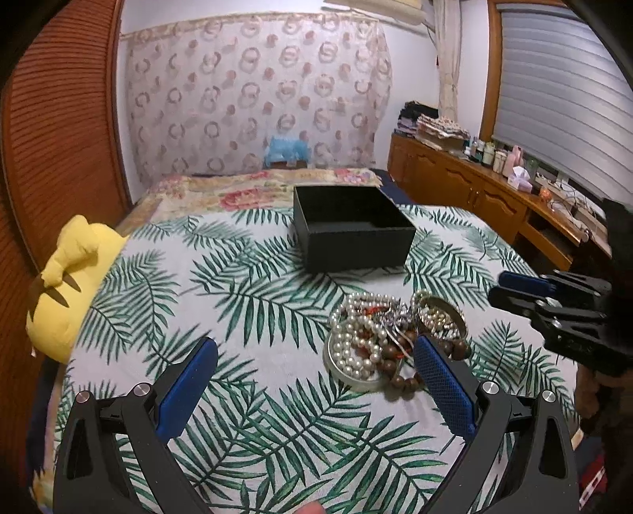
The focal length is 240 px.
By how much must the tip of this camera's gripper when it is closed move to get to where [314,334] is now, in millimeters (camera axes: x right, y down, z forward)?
(-2, 24, 85)

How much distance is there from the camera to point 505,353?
0.20 meters

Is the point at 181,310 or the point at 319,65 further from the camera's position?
the point at 319,65

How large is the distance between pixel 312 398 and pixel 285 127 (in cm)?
210.9

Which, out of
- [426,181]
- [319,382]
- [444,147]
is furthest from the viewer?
[426,181]

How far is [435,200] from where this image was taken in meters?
1.61

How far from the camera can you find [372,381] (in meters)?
0.18

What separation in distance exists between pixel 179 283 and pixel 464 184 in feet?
5.36

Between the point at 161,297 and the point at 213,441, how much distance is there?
0.554 feet

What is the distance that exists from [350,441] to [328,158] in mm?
2192

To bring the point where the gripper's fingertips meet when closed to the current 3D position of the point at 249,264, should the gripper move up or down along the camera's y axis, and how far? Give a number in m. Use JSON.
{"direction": "up", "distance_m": 0.040}

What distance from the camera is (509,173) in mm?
1093

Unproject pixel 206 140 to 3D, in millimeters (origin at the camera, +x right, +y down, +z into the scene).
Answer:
(-917, -1080, 1682)

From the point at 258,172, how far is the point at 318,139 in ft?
2.86

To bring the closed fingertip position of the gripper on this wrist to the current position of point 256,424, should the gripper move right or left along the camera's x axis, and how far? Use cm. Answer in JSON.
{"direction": "left", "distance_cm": 4.4}

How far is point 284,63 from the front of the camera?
1432 millimetres

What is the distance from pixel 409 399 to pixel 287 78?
2.16 meters

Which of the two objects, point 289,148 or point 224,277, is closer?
point 224,277

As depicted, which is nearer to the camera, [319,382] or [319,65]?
[319,382]

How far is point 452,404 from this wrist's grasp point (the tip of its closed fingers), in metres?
0.08

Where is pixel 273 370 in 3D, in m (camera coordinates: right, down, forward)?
(-0.035, 0.083, 0.185)

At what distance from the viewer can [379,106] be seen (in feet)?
5.83

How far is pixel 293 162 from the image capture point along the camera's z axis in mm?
1847

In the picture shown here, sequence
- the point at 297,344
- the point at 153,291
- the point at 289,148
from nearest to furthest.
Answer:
1. the point at 297,344
2. the point at 153,291
3. the point at 289,148

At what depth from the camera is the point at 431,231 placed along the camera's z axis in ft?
1.23

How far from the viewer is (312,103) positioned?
1.71m

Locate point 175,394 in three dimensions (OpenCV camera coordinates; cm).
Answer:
(-4.8, 4.3, 6.5)
